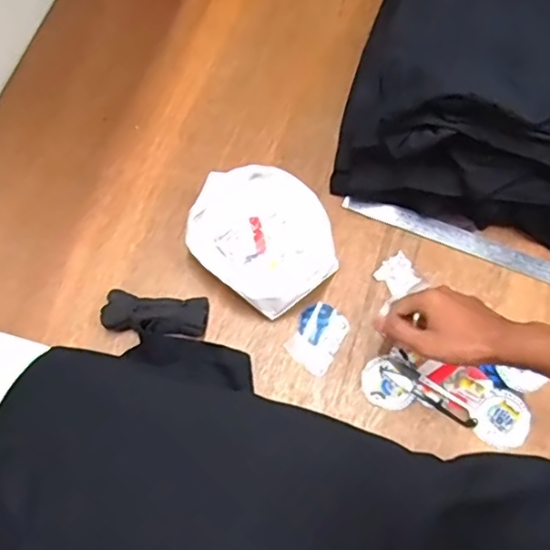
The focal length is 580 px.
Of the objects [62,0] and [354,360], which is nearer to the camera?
[354,360]

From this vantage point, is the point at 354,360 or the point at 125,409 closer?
the point at 125,409

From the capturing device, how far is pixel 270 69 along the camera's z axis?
0.87 metres

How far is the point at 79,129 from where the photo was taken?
83.2 cm

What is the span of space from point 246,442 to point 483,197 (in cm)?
40.2

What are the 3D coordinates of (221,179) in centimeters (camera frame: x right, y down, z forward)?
(-7.0, -12.5, 75.8)

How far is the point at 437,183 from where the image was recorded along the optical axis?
69.2cm

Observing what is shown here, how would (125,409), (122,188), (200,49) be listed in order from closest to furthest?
(125,409), (122,188), (200,49)

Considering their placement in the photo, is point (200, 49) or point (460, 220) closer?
point (460, 220)

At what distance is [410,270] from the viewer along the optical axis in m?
0.74

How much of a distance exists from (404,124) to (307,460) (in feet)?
1.27

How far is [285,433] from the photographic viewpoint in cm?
63.4

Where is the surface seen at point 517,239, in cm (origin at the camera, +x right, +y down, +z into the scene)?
(31.5, -4.6, 75.1)

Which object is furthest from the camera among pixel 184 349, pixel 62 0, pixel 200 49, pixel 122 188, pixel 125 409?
pixel 62 0

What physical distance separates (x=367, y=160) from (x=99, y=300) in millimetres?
381

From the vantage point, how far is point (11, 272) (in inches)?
29.79

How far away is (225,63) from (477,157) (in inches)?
16.45

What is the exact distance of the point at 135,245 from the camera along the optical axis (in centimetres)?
76.7

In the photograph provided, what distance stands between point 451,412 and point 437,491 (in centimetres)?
10.5

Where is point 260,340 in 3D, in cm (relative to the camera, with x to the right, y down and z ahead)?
(-1.7, 8.0, 71.5)

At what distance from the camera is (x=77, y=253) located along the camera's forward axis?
76.4cm

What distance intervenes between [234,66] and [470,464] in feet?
2.08

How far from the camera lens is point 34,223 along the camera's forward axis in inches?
30.53
